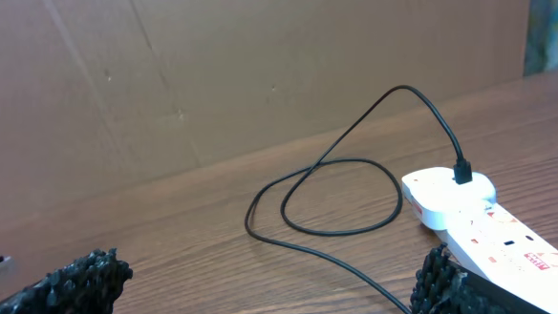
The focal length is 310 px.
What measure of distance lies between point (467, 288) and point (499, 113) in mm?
550

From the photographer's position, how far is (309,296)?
30.5cm

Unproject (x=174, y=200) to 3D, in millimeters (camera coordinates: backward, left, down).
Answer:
(-550, 188, 79)

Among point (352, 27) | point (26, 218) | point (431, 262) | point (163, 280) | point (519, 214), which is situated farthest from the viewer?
point (26, 218)

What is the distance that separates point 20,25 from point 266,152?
19.19 inches

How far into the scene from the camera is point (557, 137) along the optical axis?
41.5 cm

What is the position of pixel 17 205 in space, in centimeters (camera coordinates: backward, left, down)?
(-66.9, 58.2, 10.8)

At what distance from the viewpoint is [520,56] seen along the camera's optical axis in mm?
593

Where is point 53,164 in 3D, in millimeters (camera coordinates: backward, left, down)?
(-633, 474, 16)

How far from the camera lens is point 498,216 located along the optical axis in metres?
0.288

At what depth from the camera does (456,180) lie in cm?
30.6

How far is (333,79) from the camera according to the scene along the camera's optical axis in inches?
23.32

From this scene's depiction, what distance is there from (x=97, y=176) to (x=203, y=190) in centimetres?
26.9

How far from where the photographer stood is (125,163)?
641 mm

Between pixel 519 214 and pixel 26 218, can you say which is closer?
pixel 519 214

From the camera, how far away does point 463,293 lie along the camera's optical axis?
0.075m

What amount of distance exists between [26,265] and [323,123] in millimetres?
578

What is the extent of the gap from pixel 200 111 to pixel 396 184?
384 millimetres

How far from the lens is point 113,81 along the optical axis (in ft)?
1.873

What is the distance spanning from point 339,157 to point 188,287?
307 millimetres

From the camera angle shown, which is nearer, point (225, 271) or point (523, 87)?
point (225, 271)

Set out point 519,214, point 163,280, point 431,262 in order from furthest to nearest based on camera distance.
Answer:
point 163,280 → point 519,214 → point 431,262

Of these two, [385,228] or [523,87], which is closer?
[385,228]
